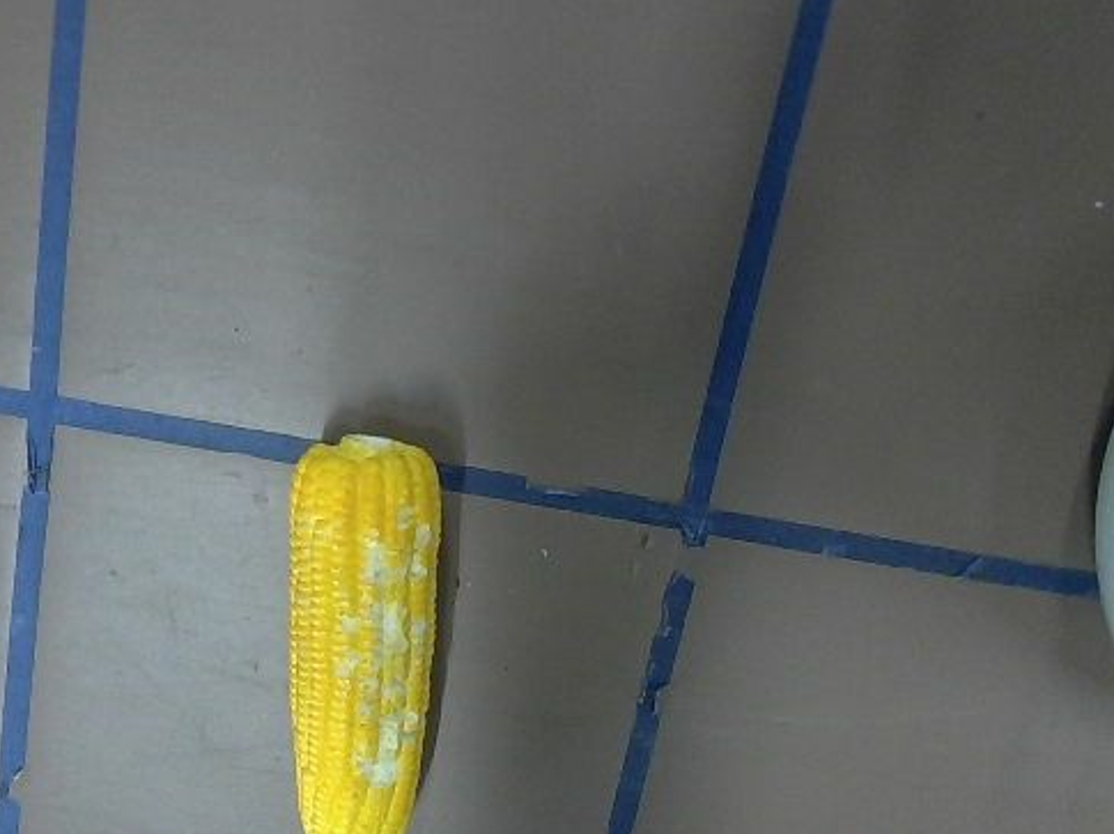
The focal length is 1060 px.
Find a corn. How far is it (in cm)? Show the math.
Location: (366, 495)
Opposite edges: (290, 677), (428, 677)
Apparent span = 428 - 290 = 138 px
Actual span ≈ 4.7 cm
Depth = focal length * actual span / apparent span = 1060 * 4.7 / 138 = 36.1 cm
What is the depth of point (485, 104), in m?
0.353
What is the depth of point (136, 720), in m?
0.413
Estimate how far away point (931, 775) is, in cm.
41.1
